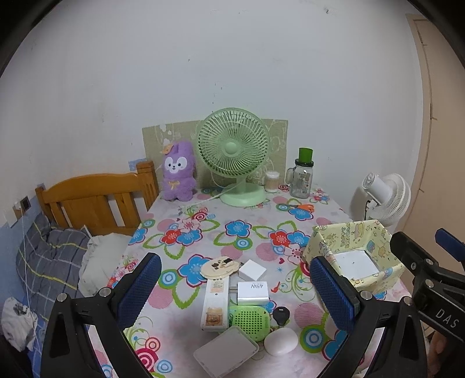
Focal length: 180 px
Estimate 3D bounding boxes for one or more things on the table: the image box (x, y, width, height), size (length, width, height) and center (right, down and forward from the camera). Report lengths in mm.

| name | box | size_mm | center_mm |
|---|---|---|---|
| white power adapter | [237, 281, 32, 25] | [53, 40, 26] | [37, 193, 284] |

